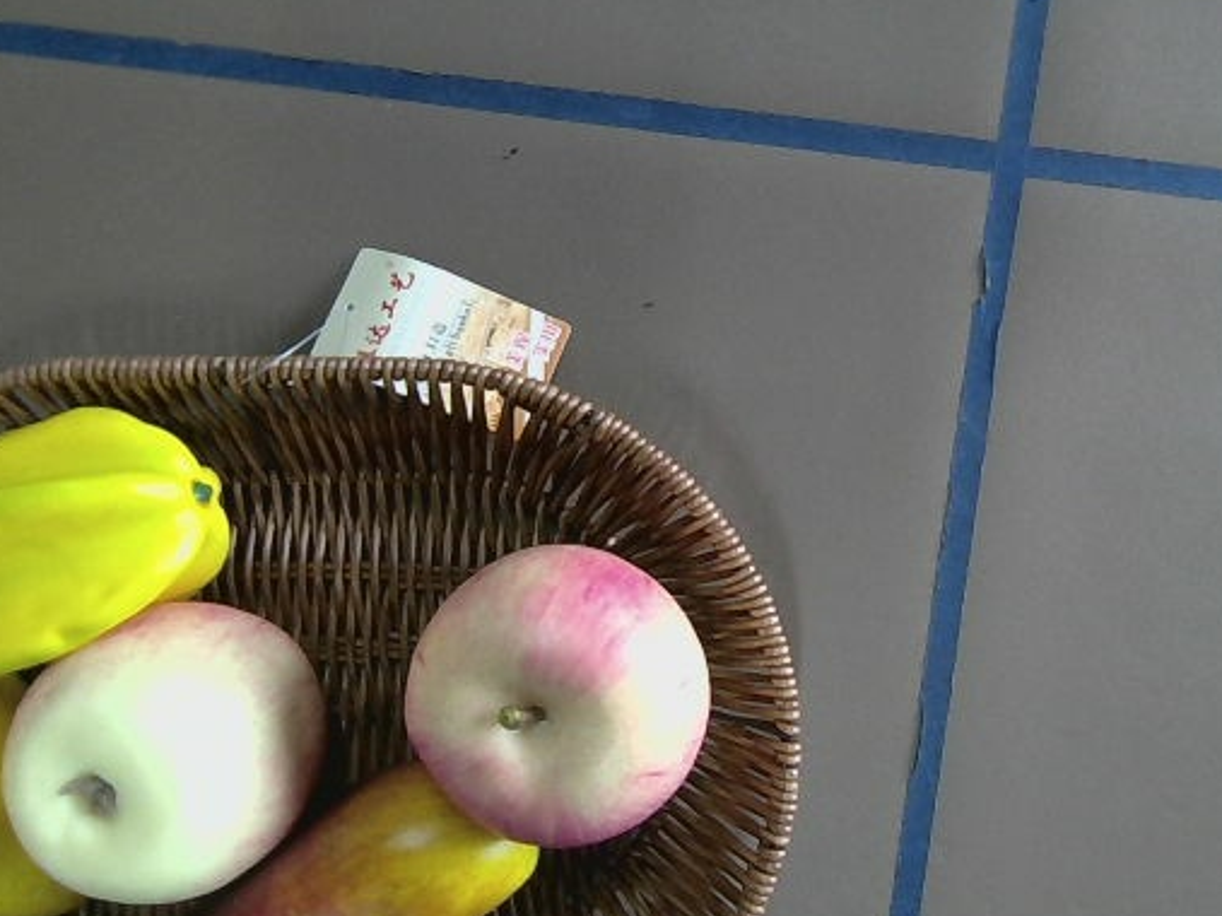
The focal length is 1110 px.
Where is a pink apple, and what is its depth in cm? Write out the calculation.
Pixel: (557, 688)
Edges: (471, 577), (648, 814)
Apparent span = sqrt((648 - 471)^2 + (814 - 577)^2) = 296 px
Physical span ≈ 7.8 cm
Distance = focal length * physical span / apparent span = 1110 * 7.8 / 296 = 29.2 cm
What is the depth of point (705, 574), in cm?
33.4
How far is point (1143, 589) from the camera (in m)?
0.364
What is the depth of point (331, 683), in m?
0.357
